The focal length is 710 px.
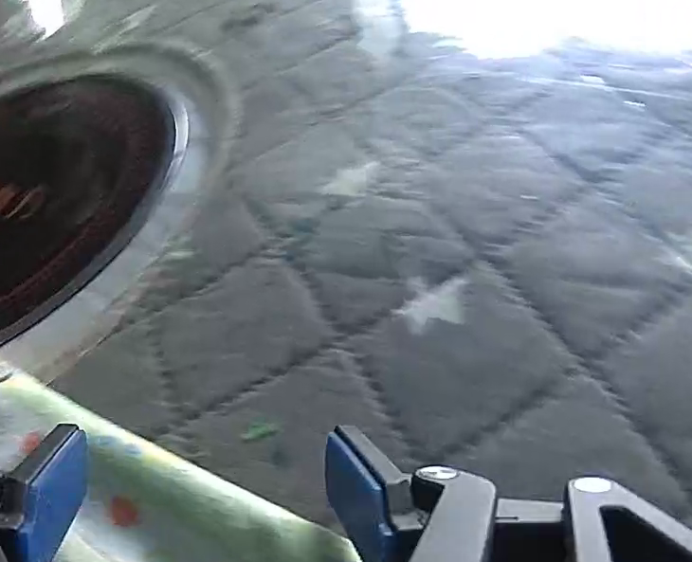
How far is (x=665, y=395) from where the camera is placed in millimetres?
175

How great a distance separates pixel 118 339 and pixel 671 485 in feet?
0.577

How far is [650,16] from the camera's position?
0.990 ft

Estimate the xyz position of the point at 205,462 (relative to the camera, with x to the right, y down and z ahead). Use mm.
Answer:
(-38, 51, 188)

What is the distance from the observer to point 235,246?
0.815 ft

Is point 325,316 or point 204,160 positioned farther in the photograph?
point 204,160

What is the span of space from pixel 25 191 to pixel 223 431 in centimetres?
18.8

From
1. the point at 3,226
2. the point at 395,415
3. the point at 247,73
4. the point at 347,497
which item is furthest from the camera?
the point at 247,73

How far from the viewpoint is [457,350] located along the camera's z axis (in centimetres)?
19.9

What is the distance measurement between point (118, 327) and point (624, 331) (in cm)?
16.3

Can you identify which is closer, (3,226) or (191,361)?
(191,361)

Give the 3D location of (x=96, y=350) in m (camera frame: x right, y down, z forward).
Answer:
(-0.083, 0.024, 0.226)

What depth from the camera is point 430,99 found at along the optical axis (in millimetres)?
288

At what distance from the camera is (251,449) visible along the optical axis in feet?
0.620

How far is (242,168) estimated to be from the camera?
0.925 ft

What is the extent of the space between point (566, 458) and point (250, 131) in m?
0.195

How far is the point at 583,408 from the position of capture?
17.8 centimetres

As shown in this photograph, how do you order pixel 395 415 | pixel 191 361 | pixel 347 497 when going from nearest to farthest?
1. pixel 347 497
2. pixel 395 415
3. pixel 191 361

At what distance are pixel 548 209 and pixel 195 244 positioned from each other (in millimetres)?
126

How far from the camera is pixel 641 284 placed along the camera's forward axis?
201mm

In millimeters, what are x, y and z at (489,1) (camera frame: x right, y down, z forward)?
(78, -141, 339)

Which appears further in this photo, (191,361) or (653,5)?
(653,5)

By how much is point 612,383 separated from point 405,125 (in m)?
0.141
